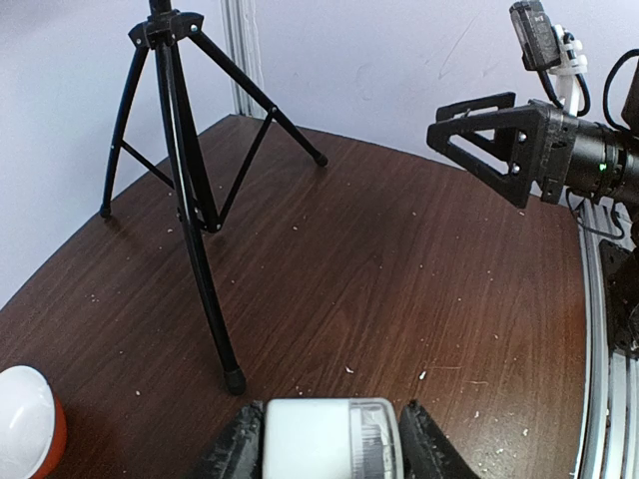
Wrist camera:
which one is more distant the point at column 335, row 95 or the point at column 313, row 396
The point at column 335, row 95 is further away.
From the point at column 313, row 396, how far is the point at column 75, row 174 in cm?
I get 45.8 cm.
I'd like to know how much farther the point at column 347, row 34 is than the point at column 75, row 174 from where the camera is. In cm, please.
By about 10.5 cm.
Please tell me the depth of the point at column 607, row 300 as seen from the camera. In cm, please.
It's 32.8 cm away.
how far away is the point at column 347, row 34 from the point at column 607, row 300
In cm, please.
~57.7 cm
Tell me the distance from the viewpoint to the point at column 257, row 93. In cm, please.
About 34.1 cm.
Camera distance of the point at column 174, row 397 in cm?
26.9 cm.
